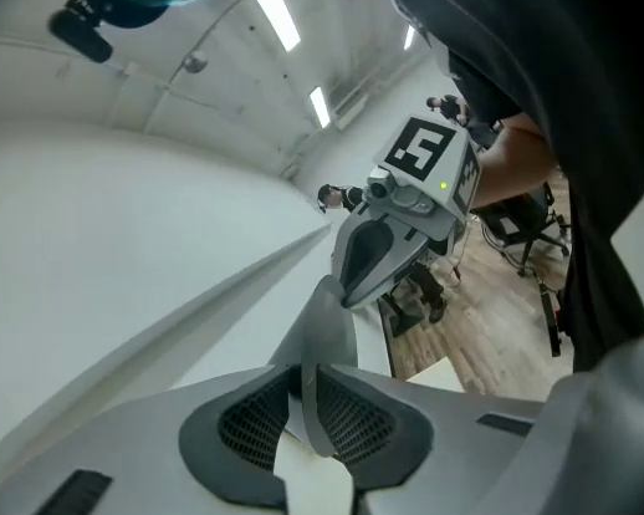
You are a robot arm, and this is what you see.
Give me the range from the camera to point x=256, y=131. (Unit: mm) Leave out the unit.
2598

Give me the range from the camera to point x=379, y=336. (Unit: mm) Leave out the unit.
1954

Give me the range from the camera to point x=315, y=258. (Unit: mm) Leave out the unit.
2222

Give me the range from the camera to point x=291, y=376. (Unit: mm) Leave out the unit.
102

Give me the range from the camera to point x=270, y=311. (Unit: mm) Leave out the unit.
1007

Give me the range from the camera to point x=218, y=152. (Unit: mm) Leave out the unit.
2087

